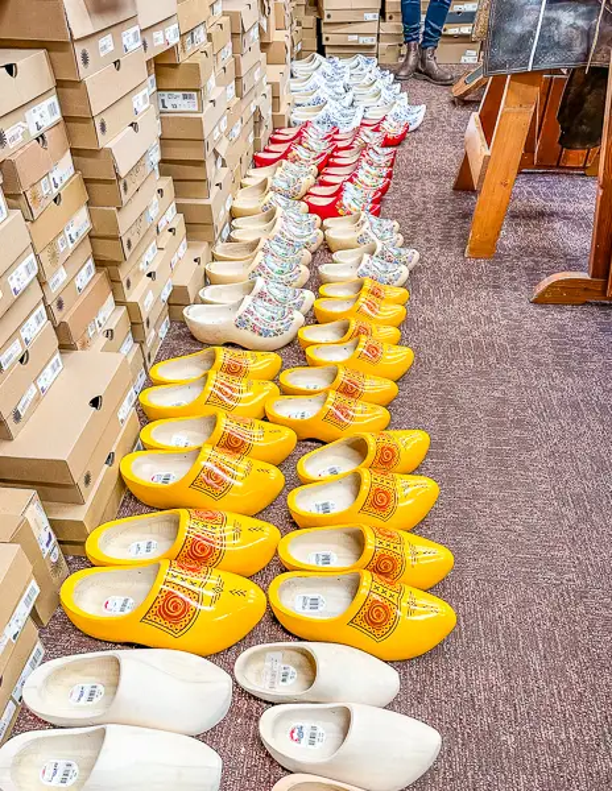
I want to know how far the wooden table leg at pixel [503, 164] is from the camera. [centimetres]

Close to 241.4 cm.

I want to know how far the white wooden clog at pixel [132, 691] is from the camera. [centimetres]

Close to 137.3 cm.

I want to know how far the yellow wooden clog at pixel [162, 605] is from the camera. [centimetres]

Close to 146.8 cm.

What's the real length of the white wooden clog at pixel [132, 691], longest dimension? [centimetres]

Roughly 29.9 cm at its longest.

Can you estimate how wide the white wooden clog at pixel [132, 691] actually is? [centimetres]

About 10.4 cm across.

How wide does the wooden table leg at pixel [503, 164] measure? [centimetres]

I'd estimate 7.4 cm.

